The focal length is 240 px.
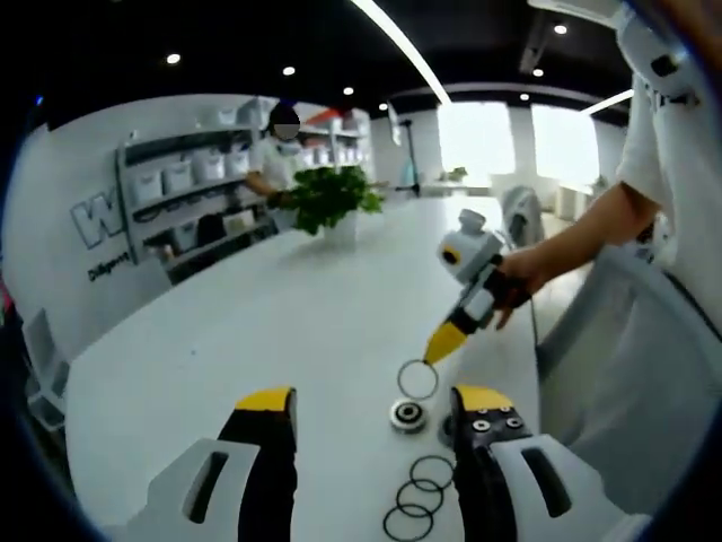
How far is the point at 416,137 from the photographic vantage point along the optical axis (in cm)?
476.5

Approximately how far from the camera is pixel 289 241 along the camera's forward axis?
3.644 ft

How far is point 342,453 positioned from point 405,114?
6.027m

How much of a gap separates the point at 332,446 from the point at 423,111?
5.930 m

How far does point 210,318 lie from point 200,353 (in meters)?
0.149

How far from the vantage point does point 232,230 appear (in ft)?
7.109

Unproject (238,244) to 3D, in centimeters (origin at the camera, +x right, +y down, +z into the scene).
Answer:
(-154.2, -39.3, 252.9)

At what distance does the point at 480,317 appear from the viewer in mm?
231

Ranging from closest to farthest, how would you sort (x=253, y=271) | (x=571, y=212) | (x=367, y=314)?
(x=367, y=314) → (x=253, y=271) → (x=571, y=212)

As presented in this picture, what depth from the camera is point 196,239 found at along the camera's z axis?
1821mm

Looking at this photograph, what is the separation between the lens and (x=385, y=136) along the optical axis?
472.3 centimetres

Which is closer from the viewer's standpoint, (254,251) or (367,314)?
(367,314)

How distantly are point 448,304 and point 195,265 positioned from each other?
8.529ft

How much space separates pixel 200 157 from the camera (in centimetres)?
192.1

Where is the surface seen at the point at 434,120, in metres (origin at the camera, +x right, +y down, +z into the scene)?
(1.477, -3.530, 4.418)

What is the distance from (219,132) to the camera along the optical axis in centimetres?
166.6

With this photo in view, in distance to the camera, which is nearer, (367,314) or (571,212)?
(367,314)
